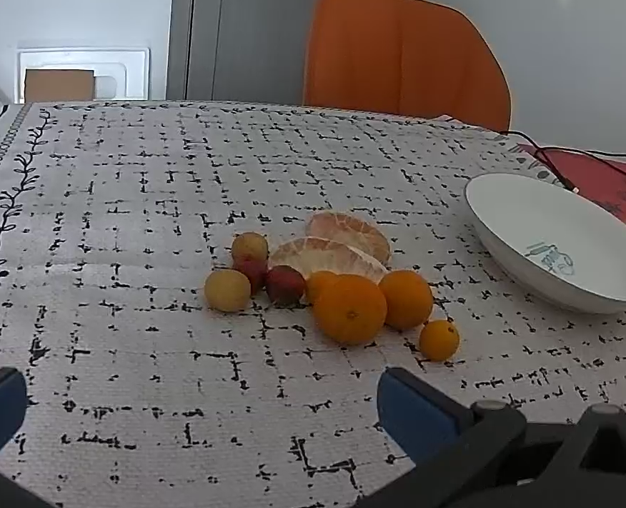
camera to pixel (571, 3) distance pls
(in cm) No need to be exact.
Around 113 cm
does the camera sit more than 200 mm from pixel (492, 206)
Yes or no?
Yes
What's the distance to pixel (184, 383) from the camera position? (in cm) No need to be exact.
Around 26 cm
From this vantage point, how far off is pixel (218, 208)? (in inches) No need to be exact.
Around 16 in
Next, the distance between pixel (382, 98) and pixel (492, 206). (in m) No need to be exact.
Around 0.55 m
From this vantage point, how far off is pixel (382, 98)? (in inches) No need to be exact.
Around 39 in
